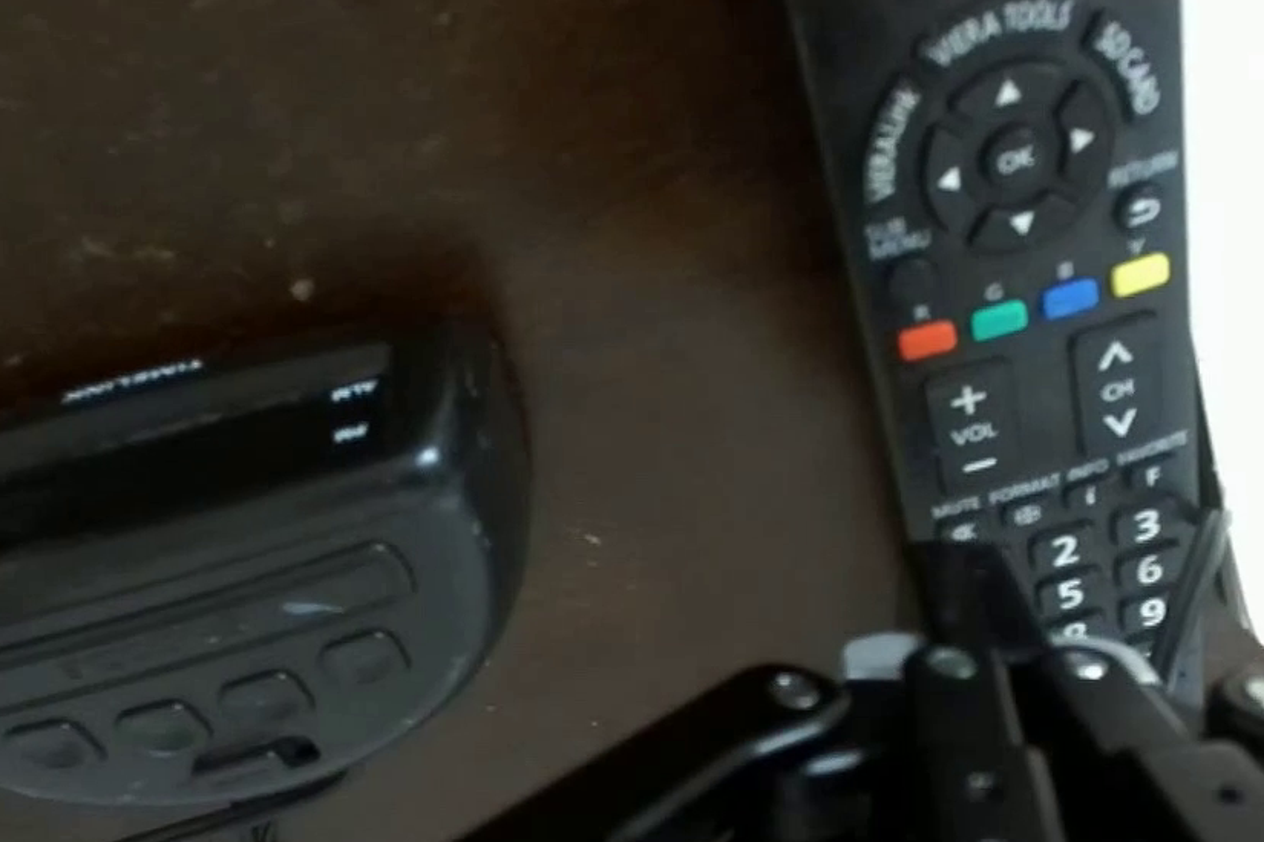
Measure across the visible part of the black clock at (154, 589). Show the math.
Actual size ~ 6.6 cm
Edges: (122, 377), (188, 805)
Size in pixels = sqrt((188 - 122)**2 + (805 - 377)**2) = 433 px
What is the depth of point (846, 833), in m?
0.124
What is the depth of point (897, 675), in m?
0.134
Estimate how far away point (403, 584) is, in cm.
15.6
